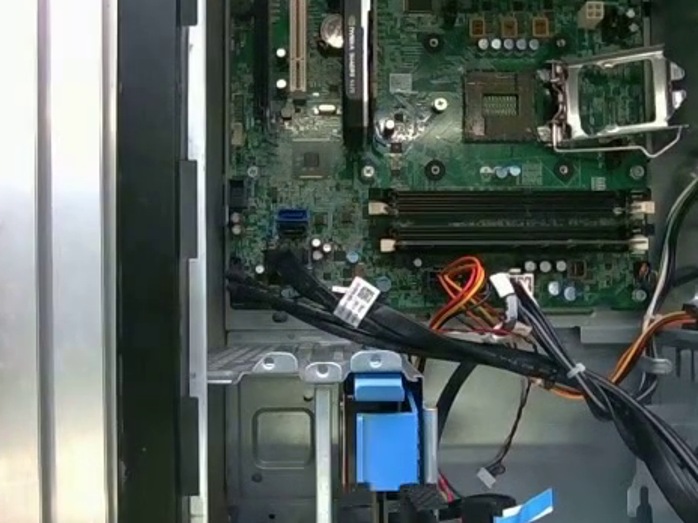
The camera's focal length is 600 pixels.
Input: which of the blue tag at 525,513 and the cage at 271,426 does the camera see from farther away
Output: The cage is further away.
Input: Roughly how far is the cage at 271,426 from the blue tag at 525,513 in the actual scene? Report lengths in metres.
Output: That's roughly 0.197m.
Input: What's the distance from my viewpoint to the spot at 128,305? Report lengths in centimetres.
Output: 18.5cm from the camera.
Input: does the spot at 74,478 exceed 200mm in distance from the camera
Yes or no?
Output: yes
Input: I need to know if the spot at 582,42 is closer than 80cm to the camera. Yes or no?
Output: yes
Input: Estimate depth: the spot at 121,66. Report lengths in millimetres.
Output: I'd say 189mm.
